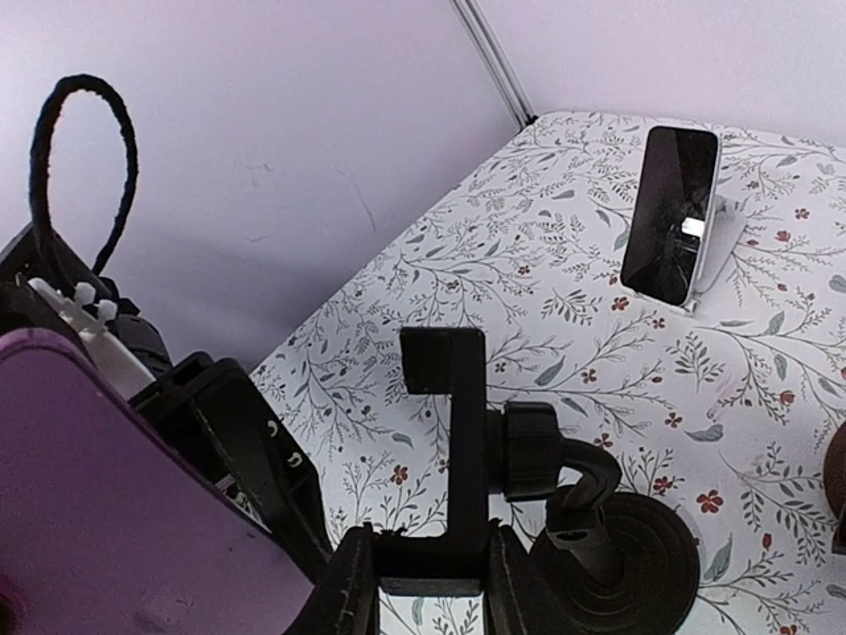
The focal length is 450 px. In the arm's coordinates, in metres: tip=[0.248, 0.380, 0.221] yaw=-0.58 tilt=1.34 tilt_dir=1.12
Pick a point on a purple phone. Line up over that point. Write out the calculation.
Purple phone: pixel (119, 543)
Where the gripper would land: (607, 629)
Error right in the picture ~ -0.039 m
Error up in the picture ~ -0.015 m (measured in the arm's xy plane; from this camera angle, the point appears above the landing spot)
Picture right, in the arm's axes = (cos(yaw), sin(yaw)) = (cos(-0.58), sin(-0.58)) = (0.836, -0.548)
Picture up, in the arm's axes = (-sin(yaw), cos(yaw)) = (0.548, 0.836)
Move = error right * picture right + error up * picture up = -0.039 * (0.836, -0.548) + (-0.015) * (0.548, 0.836) = (-0.041, 0.009) m
Goal = tip + move = (0.248, 0.380) + (-0.041, 0.009) = (0.207, 0.389) m
Distance to move = sqrt((-0.041)**2 + 0.009**2) = 0.042 m
Lined up already (within 0.02 m)? 0.042 >= 0.02, so no
